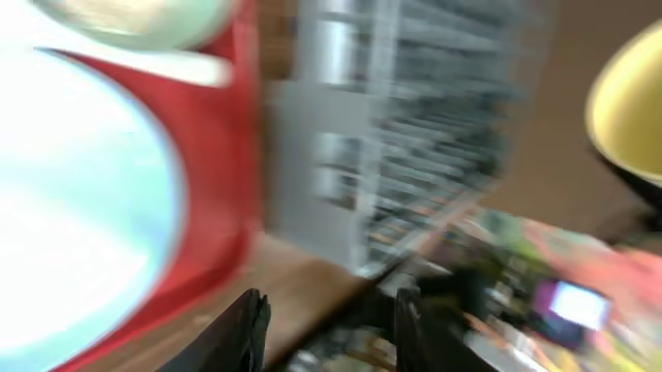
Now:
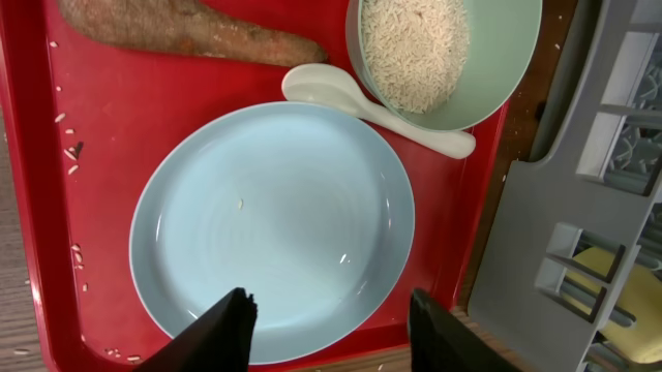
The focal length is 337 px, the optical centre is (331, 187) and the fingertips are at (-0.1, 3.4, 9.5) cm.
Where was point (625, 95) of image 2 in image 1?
[345, 4]
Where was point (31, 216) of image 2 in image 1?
out of view
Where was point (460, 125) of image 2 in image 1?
[174, 42]
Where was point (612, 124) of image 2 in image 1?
[340, 33]
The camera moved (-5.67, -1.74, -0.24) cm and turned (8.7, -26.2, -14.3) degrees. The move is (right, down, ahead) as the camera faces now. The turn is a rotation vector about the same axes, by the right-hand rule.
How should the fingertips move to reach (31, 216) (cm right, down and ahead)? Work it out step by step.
Same point in image 1: out of view, so can't triangulate
Depth ≈ 16.8 cm
Right of the camera ≈ -15.2 cm
Down from the camera ≈ 1.5 cm
Offset = (right, down, depth) - fingertips = (-15.2, 1.5, 16.8) - (-0.1, 3.4, 9.5) = (-15.1, -1.9, 7.3) cm
Would the fingertips close on that exact spot? no
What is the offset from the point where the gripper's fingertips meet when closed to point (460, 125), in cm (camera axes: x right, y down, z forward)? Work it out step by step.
Same point in image 1: (174, 42)
Lens distortion: small
With the camera's turn undone = (174, 42) rotated by (-8.7, 26.2, 14.3) degrees = (369, 96)
Parallax in x = 369 - 460 = -91 px
Pixels from centre = 369 - 331 = 38 px
Depth = (focal length * move right - pixels from centre * move ahead) / parallax = (337 * (-5.67) - 38 * (-0.24)) / (-91) = (-1910.79 - (-9.12)) / (-91) = -1901.67 / (-91) = 20.9 cm
Right of the camera = (x - centre x) * depth / focal length = (460 - 331) * 20.9 / 337 = 8.0 cm
Down from the camera = (y - centre y) * depth / focal length = (125 - 187) * 20.9 / 337 = -3.8 cm
Offset = (right, down, depth) - fingertips = (8.0, -3.8, 20.9) - (-0.1, 3.4, 9.5) = (8.1, -7.2, 11.4) cm
Would the fingertips close on that exact spot? no
